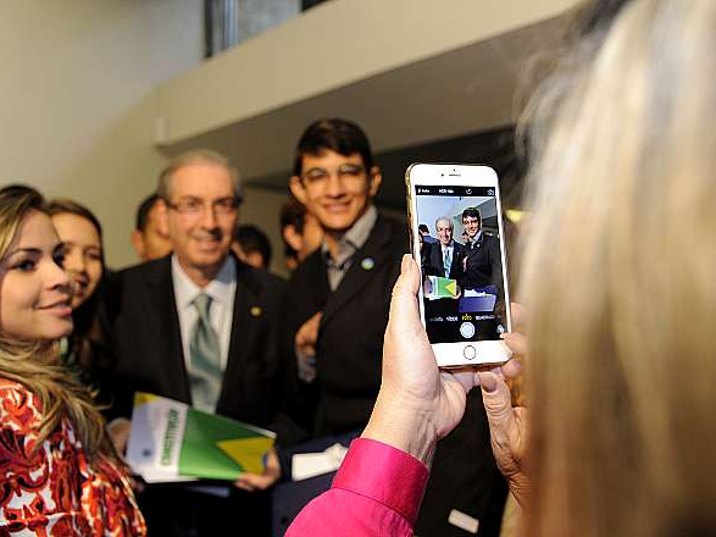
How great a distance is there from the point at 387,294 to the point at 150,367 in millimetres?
796

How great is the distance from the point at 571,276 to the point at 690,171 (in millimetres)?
80

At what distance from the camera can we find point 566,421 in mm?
406

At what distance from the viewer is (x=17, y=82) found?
13.5 ft

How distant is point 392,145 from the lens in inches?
174

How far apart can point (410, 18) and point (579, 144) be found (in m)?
2.91

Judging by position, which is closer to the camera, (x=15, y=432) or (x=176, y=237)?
(x=15, y=432)

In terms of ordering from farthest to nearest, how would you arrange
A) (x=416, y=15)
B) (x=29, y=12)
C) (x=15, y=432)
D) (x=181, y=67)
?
(x=181, y=67) > (x=29, y=12) > (x=416, y=15) > (x=15, y=432)

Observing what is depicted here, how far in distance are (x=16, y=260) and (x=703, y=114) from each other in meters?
1.41

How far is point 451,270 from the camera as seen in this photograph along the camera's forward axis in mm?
952

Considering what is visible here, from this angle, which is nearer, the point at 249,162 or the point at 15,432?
the point at 15,432

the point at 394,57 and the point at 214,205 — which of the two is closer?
the point at 214,205

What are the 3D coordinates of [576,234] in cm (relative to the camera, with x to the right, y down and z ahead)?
(12, -2, 40)

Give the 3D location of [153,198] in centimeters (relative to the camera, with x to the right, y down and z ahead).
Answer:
(-100, -34, 349)

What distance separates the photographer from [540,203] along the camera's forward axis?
45cm

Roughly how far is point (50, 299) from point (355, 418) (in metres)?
0.79

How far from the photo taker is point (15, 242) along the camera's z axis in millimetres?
1460

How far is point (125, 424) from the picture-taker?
1.98 meters

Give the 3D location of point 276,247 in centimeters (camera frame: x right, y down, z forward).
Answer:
(-69, -18, 610)

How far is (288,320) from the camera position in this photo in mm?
2268

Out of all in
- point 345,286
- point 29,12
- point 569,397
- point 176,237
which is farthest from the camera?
point 29,12

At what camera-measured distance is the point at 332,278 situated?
2.17 metres

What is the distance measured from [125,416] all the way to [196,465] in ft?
1.49
